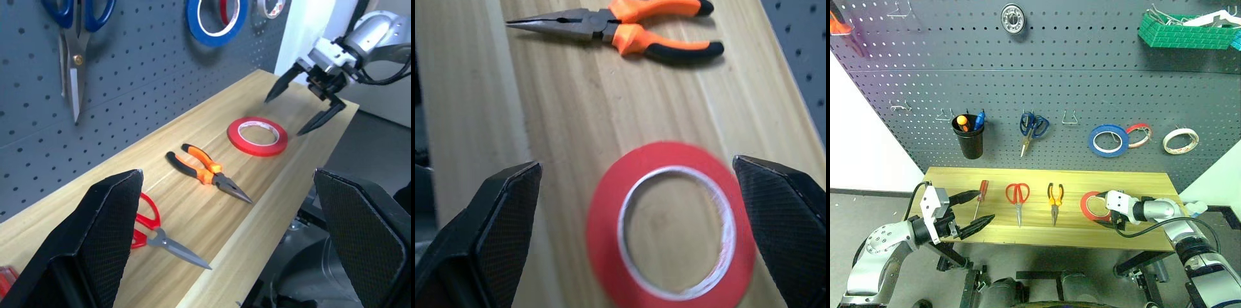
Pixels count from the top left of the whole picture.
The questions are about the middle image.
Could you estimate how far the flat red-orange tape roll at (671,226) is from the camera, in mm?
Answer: Roughly 182 millimetres
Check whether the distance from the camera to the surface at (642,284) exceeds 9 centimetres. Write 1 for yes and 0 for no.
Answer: 1
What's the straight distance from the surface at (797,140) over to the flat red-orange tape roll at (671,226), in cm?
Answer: Roughly 13 centimetres
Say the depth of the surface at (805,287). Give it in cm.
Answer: Roughly 7 centimetres
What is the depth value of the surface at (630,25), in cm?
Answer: Roughly 19 centimetres
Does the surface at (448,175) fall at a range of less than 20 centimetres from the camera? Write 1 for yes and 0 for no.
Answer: 1
